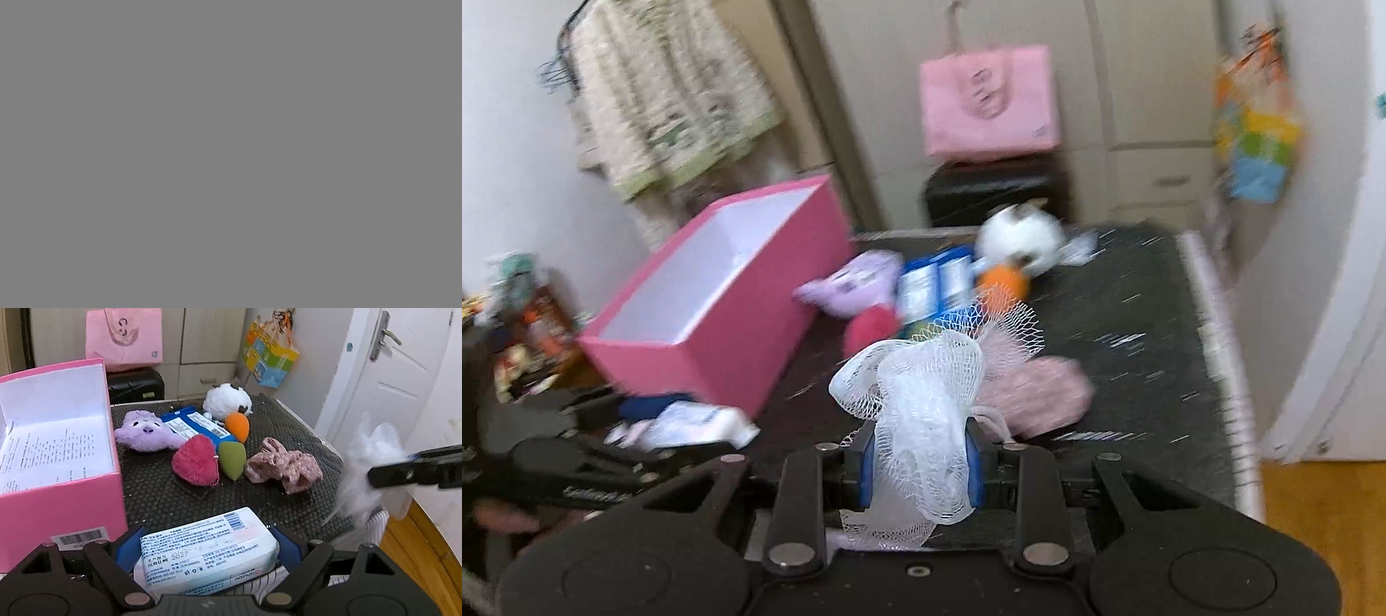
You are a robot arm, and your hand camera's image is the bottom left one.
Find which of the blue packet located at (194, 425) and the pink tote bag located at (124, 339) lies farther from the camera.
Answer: The pink tote bag lies farther out.
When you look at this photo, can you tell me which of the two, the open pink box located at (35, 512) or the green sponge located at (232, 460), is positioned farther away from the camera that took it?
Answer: The green sponge, I'd say.
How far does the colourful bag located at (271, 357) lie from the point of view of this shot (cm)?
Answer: Its depth is about 86.7 centimetres.
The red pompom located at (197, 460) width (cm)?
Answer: 5.9 centimetres, roughly.
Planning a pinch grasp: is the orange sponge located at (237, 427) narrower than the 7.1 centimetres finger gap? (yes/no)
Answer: Yes
